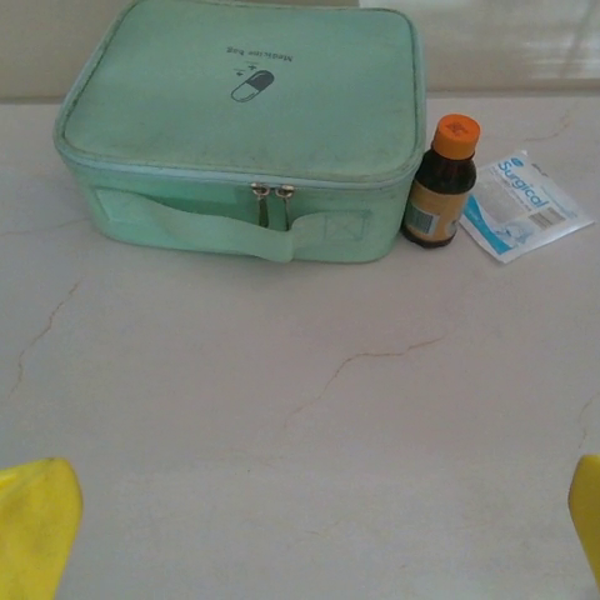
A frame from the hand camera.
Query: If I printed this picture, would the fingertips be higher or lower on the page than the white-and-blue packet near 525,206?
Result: lower
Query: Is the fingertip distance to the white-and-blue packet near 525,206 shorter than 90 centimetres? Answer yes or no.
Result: yes
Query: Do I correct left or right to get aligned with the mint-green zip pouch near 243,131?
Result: left
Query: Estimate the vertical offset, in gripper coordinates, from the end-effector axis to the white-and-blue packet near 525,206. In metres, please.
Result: down: 0.037
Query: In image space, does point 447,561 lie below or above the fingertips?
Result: below
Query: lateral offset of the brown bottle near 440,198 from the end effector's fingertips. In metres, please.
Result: right: 0.084
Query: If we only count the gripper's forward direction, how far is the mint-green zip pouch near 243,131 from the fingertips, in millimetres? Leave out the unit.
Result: 278
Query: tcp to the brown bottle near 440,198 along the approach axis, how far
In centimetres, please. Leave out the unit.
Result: 27.4
